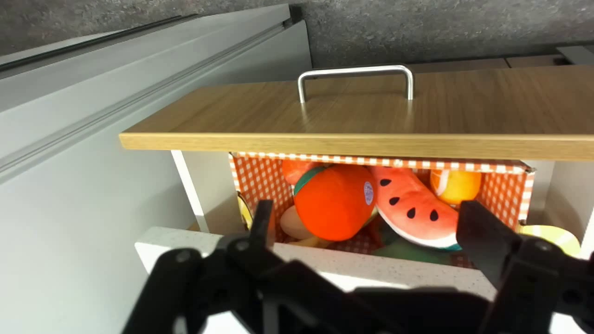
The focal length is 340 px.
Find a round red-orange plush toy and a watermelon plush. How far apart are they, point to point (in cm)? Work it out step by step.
Round red-orange plush toy: at (335, 188), depth ≈ 31.0 cm
Watermelon plush: at (421, 218), depth ≈ 29.9 cm
Offset in the image plane ≈ 7.9 cm
Depth offset = 31.0 − 29.9 = 1.1 cm
Total distance = √(offset in the image plane² + depth offset²) = √(7.9² + 1.1²) = 8.0 cm
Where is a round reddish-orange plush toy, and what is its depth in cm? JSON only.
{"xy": [295, 168], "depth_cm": 36.4}
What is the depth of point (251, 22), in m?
0.738
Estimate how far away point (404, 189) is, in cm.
31.9
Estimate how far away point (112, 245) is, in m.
0.429
